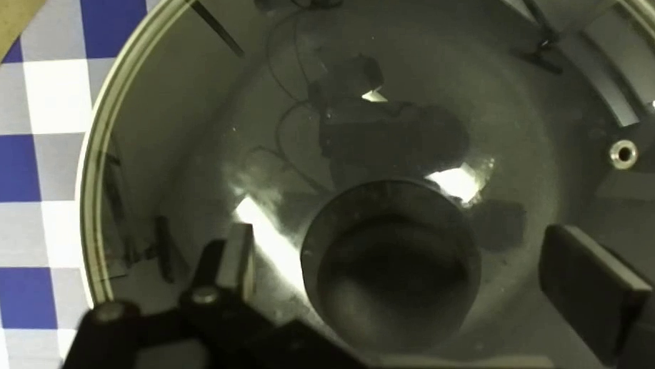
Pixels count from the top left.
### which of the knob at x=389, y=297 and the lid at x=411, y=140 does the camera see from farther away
The lid is farther.

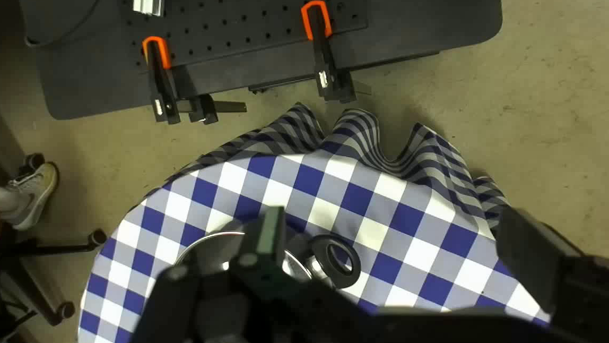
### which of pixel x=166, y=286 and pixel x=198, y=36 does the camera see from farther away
Pixel x=198, y=36 is farther.

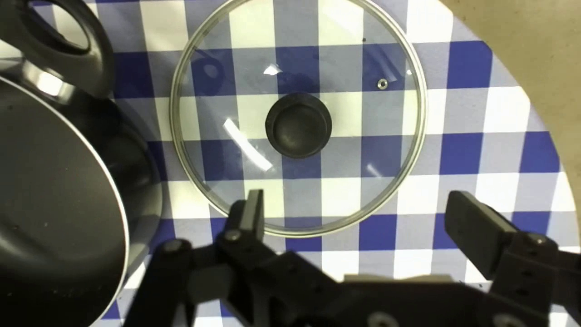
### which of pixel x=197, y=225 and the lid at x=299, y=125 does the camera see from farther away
Pixel x=197, y=225 is farther.

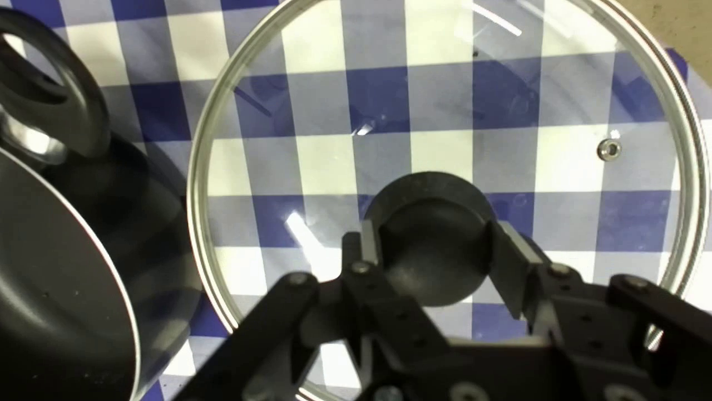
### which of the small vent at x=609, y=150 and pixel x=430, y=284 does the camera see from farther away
The small vent at x=609, y=150 is farther.

